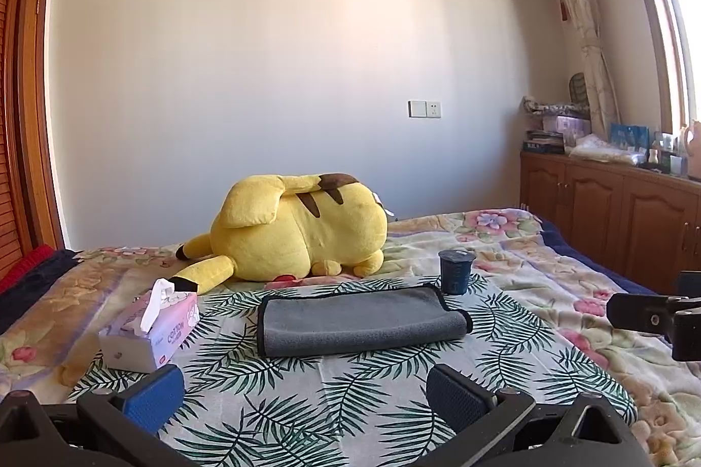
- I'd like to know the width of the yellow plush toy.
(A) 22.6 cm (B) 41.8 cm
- A
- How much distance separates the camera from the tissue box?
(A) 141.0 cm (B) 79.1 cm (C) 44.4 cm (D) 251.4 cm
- C
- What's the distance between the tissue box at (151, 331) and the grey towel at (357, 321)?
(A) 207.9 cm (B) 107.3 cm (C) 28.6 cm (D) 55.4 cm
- C
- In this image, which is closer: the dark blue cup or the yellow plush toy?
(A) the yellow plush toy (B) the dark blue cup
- B
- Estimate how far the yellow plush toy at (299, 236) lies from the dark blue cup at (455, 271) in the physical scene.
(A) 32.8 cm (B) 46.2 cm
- A
